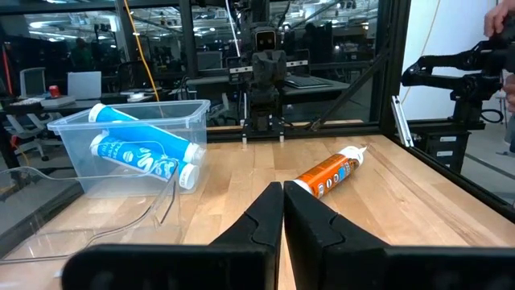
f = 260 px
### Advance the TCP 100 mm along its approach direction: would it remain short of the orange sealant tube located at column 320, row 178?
yes

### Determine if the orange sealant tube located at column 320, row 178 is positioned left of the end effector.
no

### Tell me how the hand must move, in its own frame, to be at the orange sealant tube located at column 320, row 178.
93 mm to the right / 146 mm down / 306 mm forward

